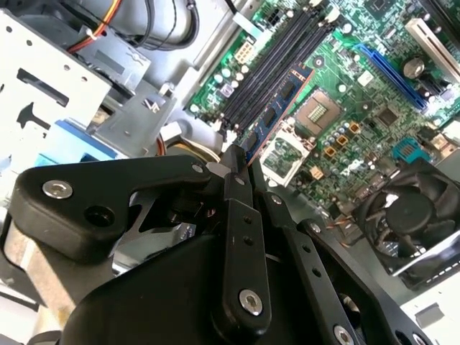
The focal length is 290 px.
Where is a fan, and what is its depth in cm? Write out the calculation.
Pixel: (412, 213)
Opposite edges: (369, 242), (454, 182)
Apparent size = sqrt((454 - 369)^2 + (242 - 182)^2) = 104 px
True size: about 9.0 cm
Distance = focal length * true size / apparent size = 290 * 9.0 / 104 = 25.1 cm
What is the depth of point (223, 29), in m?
0.288
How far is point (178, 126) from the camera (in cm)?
30.2
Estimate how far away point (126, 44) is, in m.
0.241
